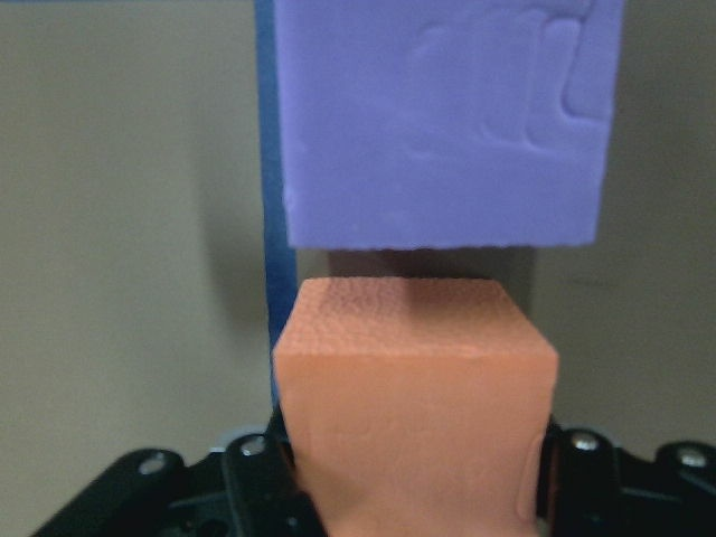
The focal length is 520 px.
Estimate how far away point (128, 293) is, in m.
0.169
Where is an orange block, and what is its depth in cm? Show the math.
Position in the image: (416, 383)
Opposite edges: (282, 407), (549, 407)
Size in the image = 549 − 282 = 267 px
True size ≈ 5.5 cm
Depth = focal length × true size / size in the image = 520 × 5.5 / 267 = 10.7 cm
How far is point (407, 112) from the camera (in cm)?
9.3
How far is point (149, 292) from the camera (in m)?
0.169
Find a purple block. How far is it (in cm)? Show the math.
Position in the image: (445, 123)
Opposite edges: (281, 124), (610, 124)
Size in the image = 610 − 281 = 329 px
True size ≈ 5.9 cm
Depth = focal length × true size / size in the image = 520 × 5.9 / 329 = 9.3 cm
